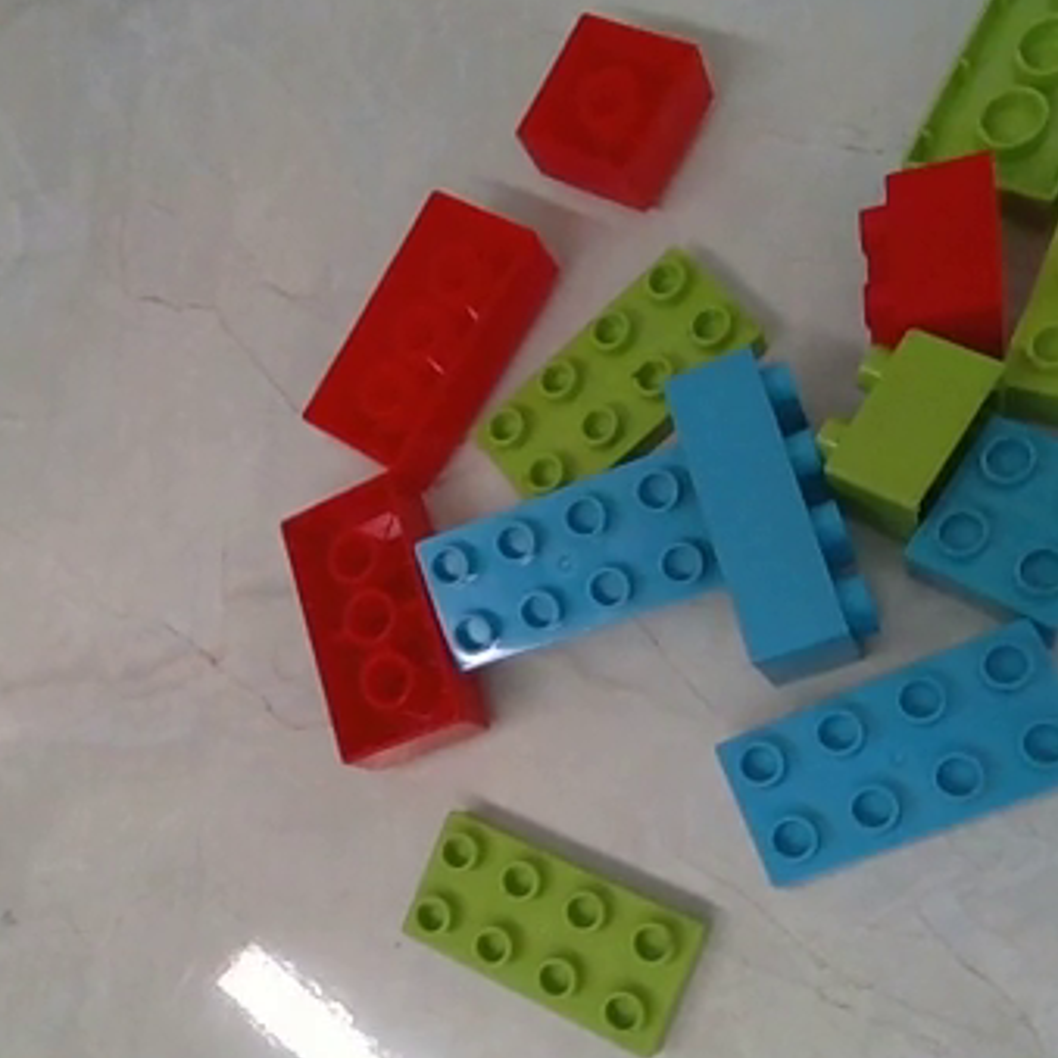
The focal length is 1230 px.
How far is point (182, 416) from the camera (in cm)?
35.1
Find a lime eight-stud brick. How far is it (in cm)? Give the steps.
Position in the image: (585, 947)
Endpoints: (424, 875), (683, 993)
Span in the image = √((683 - 424)² + (993 - 875)²) = 285 px
Actual span ≈ 6.4 cm
Distance = focal length × actual span / span in the image = 1230 × 6.4 / 285 = 27.6 cm
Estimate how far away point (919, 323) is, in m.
0.237
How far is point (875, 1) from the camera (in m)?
0.277
